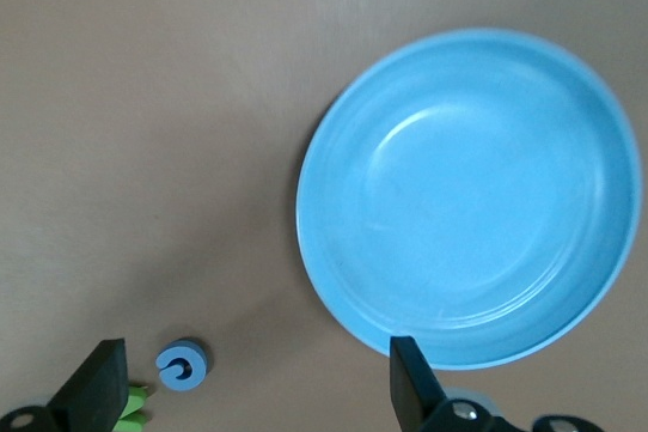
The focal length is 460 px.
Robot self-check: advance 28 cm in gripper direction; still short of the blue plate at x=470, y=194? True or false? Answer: false
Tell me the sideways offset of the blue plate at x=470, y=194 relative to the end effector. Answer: 12.2 cm to the right
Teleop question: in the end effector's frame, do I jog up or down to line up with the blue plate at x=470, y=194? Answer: up
